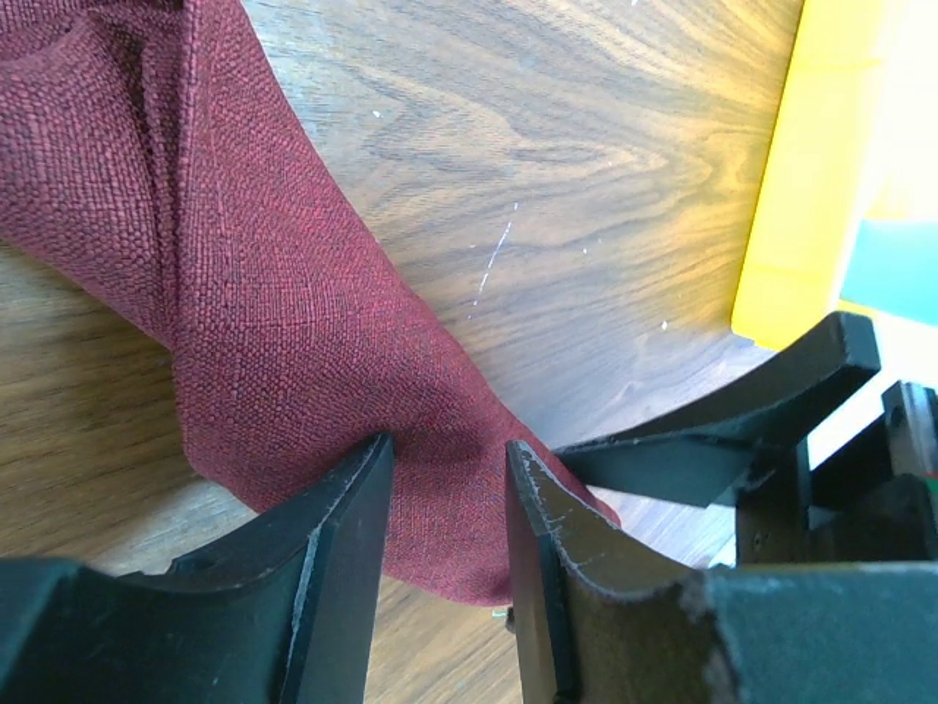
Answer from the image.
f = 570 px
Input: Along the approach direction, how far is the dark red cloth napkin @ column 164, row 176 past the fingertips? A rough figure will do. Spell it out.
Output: Two centimetres
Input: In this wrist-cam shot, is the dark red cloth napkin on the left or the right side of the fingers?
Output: Left
